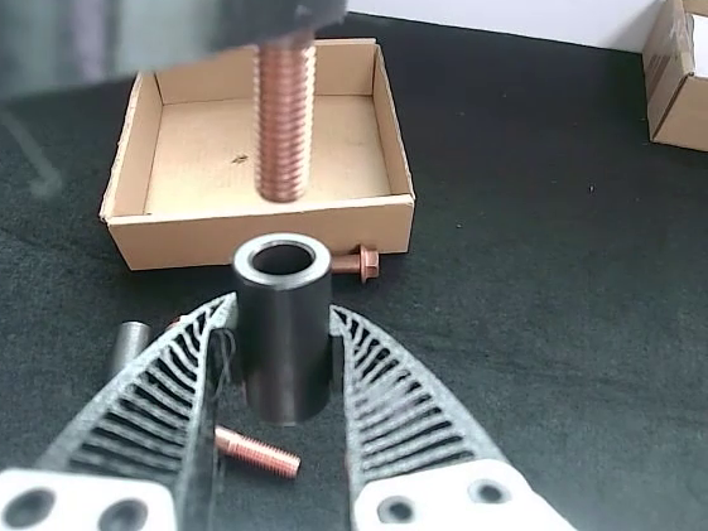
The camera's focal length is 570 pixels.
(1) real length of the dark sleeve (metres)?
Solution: 0.041 m.
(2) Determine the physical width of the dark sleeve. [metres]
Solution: 0.019 m.
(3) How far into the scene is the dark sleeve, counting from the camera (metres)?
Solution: 0.111 m.
